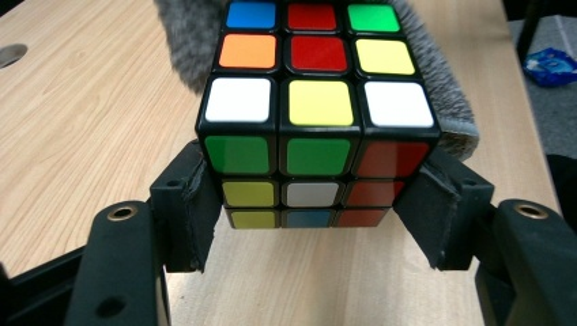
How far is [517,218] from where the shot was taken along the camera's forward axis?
63 mm

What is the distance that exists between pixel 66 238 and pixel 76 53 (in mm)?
230

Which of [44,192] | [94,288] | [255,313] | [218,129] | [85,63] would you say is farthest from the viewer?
[85,63]

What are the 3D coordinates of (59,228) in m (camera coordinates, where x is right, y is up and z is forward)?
(-0.152, -0.044, 0.194)

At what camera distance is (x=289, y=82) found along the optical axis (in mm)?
79

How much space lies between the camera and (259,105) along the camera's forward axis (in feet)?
0.243

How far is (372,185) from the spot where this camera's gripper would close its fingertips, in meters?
0.029

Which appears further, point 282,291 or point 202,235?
point 282,291

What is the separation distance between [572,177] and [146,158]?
1.152ft

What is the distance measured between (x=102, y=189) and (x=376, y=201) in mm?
197

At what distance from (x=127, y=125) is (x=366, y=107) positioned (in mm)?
230

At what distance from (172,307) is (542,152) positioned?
0.806 feet

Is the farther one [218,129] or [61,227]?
[61,227]

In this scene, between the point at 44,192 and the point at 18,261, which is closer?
the point at 18,261

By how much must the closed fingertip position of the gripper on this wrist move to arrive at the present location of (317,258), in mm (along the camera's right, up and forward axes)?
(6, -52, 54)

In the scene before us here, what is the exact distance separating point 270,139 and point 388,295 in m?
0.122

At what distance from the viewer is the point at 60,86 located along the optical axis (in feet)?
0.942

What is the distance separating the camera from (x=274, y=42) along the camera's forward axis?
84 mm

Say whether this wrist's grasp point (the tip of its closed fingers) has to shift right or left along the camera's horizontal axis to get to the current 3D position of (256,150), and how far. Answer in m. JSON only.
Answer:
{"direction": "left", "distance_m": 0.018}

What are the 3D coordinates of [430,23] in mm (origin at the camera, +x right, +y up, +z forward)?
(138, 135, 284)

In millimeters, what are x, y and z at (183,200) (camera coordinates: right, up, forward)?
(-25, -9, 69)

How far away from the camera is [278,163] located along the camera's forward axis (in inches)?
3.15

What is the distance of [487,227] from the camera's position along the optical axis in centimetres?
6.9

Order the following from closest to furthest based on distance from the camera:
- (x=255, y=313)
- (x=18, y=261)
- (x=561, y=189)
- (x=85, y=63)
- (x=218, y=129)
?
(x=218, y=129) → (x=255, y=313) → (x=18, y=261) → (x=561, y=189) → (x=85, y=63)

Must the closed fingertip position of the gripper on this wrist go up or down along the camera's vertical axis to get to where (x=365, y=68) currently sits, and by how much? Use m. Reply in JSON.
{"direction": "up", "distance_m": 0.028}

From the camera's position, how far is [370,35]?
0.088 metres

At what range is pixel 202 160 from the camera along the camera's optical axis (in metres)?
0.084
